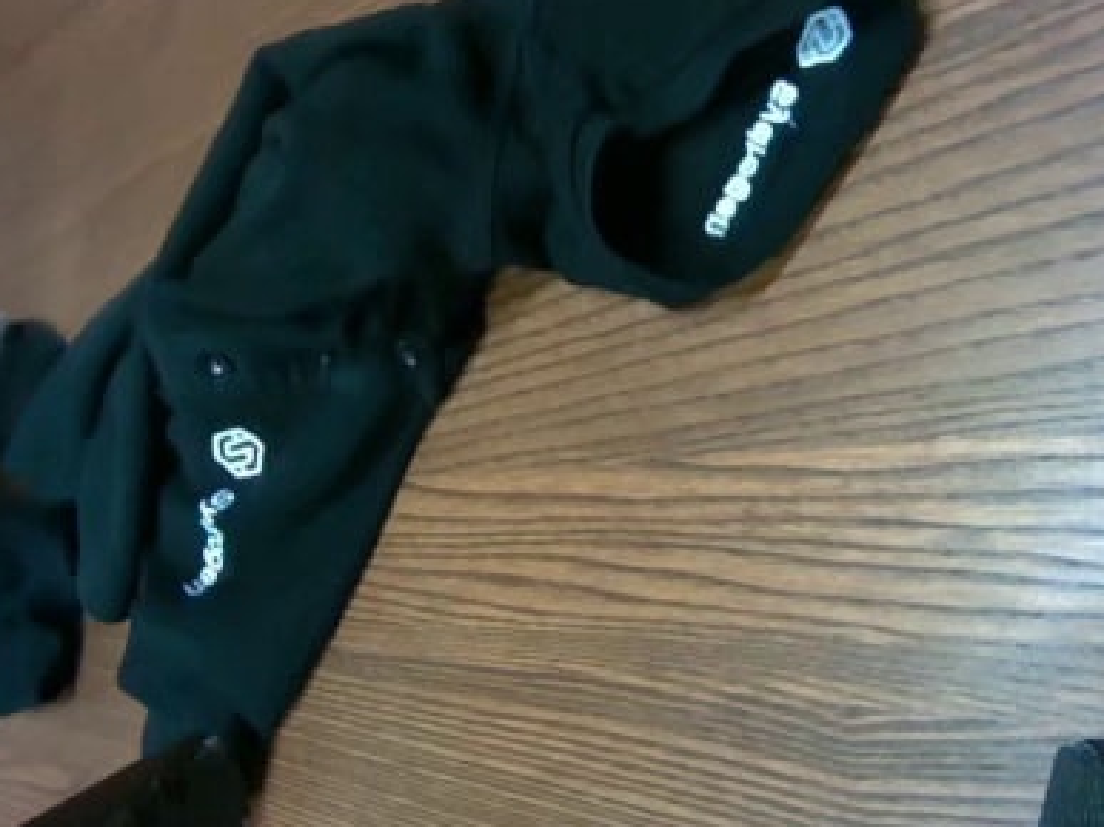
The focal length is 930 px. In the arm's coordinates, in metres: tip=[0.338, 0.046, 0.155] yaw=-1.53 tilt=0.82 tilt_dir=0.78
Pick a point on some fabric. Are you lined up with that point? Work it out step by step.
Fabric: at (597, 121)
Where the gripper would land if it went straight down: (1037, 665)
Error right in the image ≈ -0.117 m
Error up in the image ≈ 0.165 m
Image right, in the arm's axes = (cos(yaw), sin(yaw)) = (cos(-1.53), sin(-1.53)) = (0.041, -0.999)
Image up, in the arm's axes = (-sin(yaw), cos(yaw)) = (0.999, 0.041)
Move = error right × image right + error up × image up = -0.117 × (0.041, -0.999) + 0.165 × (0.999, 0.041) = (0.160, 0.124) m
Target = tip + move = (0.338, 0.046) + (0.160, 0.124) = (0.498, 0.170) m
Length of the move = √(0.160² + 0.124²) = 0.202 m
Lined up (within 0.02 m)? 0.202 ≥ 0.02, so no
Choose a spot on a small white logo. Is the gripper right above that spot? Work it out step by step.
Small white logo: at (235, 446)
Where the gripper would land if it went straight down: (1037, 665)
Error right in the image ≈ -0.300 m
Error up in the image ≈ 0.073 m
Image right, in the arm's axes = (cos(yaw), sin(yaw)) = (cos(-1.53), sin(-1.53)) = (0.041, -0.999)
Image up, in the arm's axes = (-sin(yaw), cos(yaw)) = (0.999, 0.041)
Move = error right × image right + error up × image up = -0.300 × (0.041, -0.999) + 0.073 × (0.999, 0.041) = (0.061, 0.303) m
Target = tip + move = (0.338, 0.046) + (0.061, 0.303) = (0.399, 0.349) m
Length of the move = √(0.061² + 0.303²) = 0.309 m
Lined up (within 0.02 m)? 0.309 ≥ 0.02, so no
